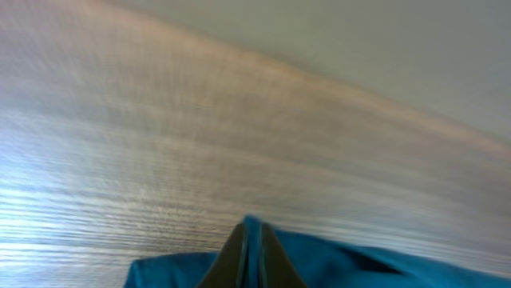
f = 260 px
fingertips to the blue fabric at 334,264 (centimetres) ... 12
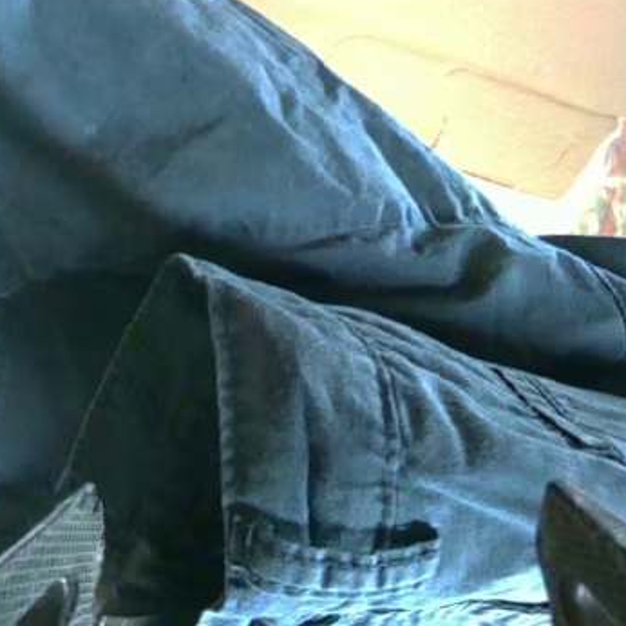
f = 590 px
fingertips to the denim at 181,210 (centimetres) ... 12
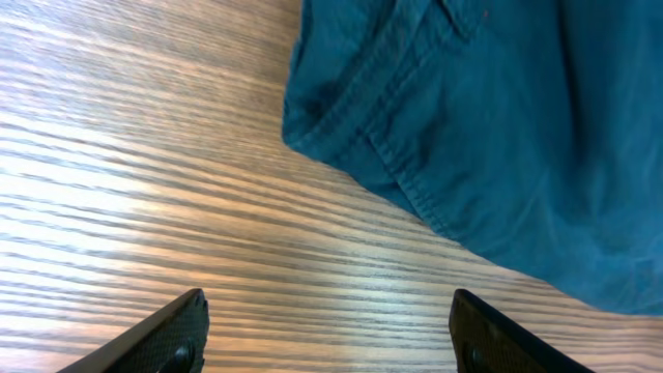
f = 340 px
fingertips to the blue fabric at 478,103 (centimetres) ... 11
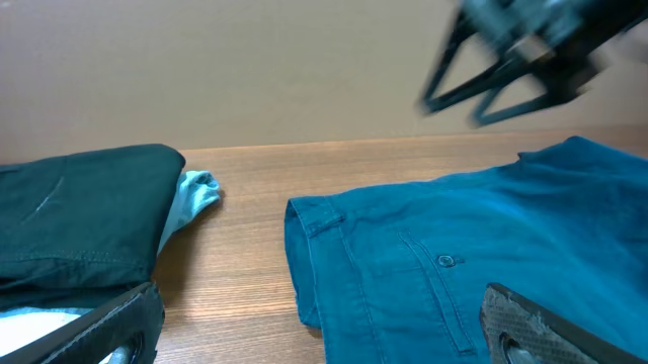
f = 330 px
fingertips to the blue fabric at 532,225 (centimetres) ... 30
